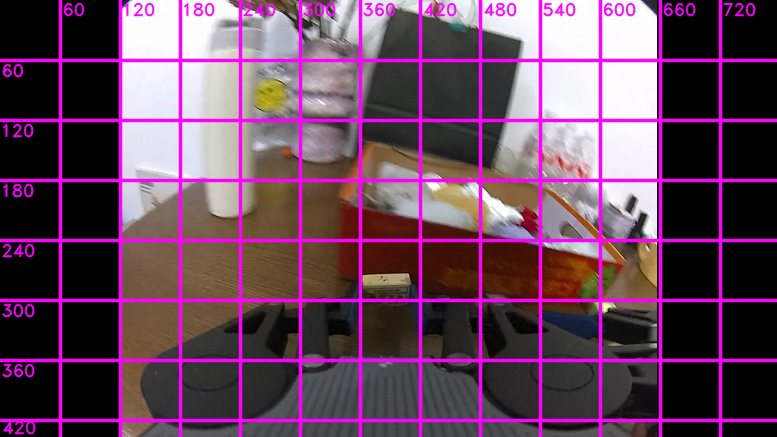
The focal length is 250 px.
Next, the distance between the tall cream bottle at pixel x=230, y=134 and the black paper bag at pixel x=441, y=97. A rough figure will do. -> 0.34 m
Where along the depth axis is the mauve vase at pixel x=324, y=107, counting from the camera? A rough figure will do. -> 0.40 m
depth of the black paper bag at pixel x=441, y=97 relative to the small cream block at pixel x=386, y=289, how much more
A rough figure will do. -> 0.25 m
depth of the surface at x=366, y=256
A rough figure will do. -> 0.19 m
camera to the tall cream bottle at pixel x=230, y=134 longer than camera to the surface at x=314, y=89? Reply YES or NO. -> NO
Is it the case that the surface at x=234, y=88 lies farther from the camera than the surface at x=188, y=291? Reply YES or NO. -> YES
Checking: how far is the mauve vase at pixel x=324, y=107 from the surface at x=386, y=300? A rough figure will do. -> 0.38 m
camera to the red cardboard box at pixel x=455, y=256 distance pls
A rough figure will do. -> 0.19 m
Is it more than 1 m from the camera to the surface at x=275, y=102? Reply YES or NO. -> NO
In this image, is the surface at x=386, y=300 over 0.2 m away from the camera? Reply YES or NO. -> NO
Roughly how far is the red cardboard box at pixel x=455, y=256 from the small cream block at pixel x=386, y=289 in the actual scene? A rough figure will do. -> 0.08 m
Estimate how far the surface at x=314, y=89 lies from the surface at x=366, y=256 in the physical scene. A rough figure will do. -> 0.34 m
